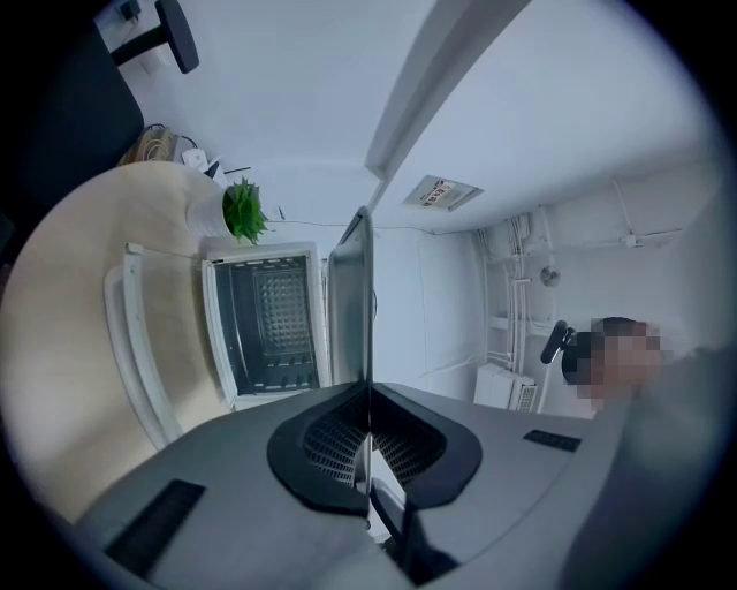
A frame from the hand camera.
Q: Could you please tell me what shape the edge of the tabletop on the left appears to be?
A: Rounded, curved
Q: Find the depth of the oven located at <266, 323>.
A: 0.55 m.
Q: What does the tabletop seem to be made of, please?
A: It seems to be made of light-coloured wood or a wood-look material.
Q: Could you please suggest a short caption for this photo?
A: Gripper view of an open oven
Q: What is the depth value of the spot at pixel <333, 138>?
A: 0.81 m.
